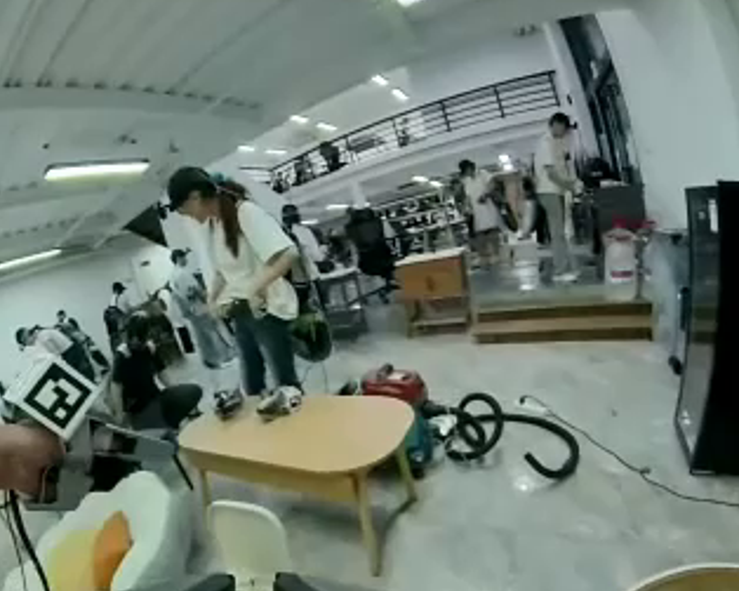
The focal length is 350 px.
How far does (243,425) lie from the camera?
128.9cm

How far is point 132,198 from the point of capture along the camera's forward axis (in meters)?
4.571

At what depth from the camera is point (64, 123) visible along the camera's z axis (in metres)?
2.431

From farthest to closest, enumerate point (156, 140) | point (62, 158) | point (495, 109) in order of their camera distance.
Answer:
point (495, 109), point (156, 140), point (62, 158)

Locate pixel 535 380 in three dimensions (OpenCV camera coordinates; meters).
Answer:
(1.075, 0.483, 2.283)

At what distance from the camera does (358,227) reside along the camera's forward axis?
14.442 ft

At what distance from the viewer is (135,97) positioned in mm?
2571

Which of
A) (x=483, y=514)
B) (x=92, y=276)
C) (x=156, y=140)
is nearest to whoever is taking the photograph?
(x=483, y=514)

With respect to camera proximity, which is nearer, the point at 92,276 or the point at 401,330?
the point at 401,330

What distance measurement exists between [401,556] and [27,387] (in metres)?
1.235

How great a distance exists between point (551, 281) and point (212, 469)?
12.184ft

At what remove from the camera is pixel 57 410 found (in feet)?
0.777

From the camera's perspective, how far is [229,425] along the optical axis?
131.3 cm

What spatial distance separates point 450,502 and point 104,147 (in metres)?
4.358

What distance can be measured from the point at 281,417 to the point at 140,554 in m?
0.730

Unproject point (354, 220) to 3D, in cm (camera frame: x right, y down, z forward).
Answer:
(-16.4, -89.2, 444.4)

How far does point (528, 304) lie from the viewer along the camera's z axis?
10.616 ft

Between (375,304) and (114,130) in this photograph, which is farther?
(375,304)

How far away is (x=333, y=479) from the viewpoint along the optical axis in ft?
3.037

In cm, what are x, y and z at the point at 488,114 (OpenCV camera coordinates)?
(255.8, -379.5, 775.5)

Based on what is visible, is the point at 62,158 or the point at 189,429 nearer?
the point at 189,429

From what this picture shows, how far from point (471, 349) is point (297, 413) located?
2.050 m

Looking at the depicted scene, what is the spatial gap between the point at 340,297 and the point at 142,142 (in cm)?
282.4
